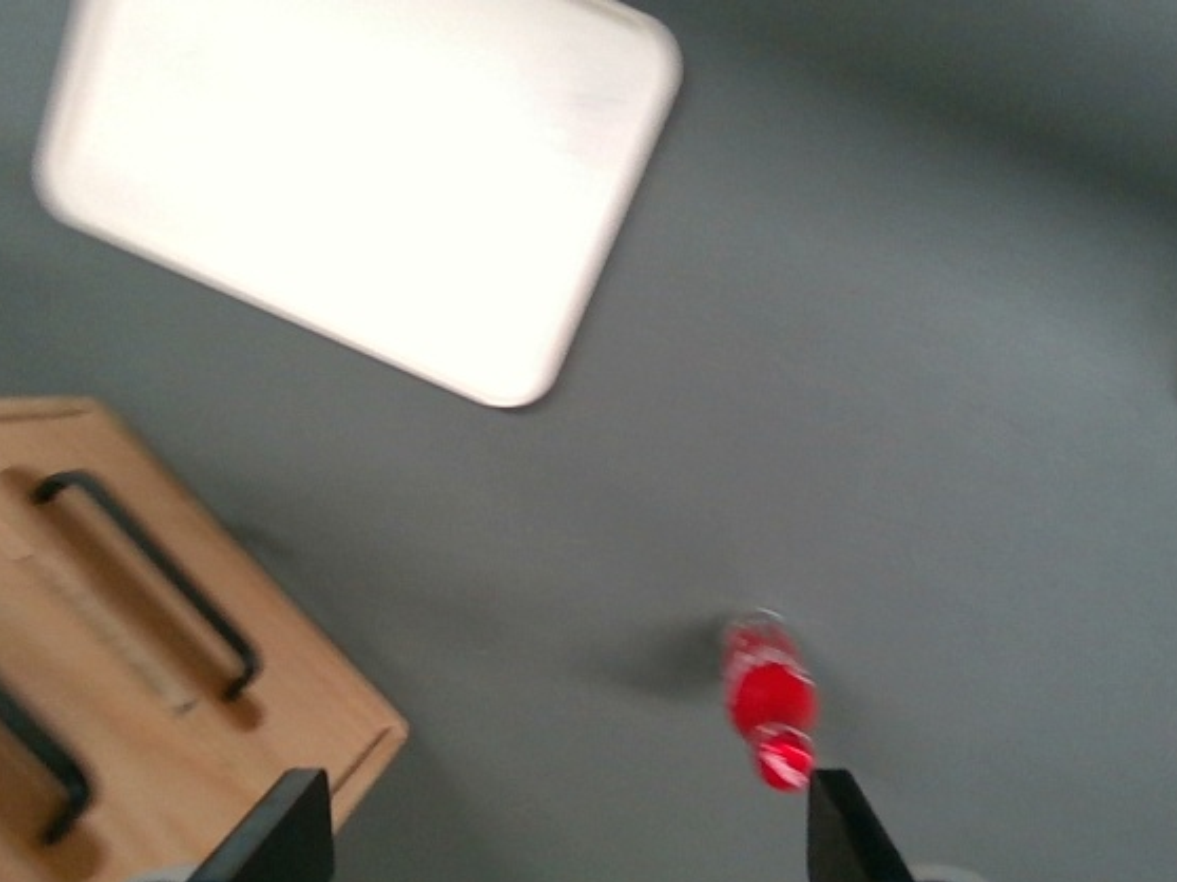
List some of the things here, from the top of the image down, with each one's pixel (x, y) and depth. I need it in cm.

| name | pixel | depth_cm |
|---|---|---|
| white tray | [439, 190] | 54.8 |
| red bottle | [770, 697] | 47.5 |

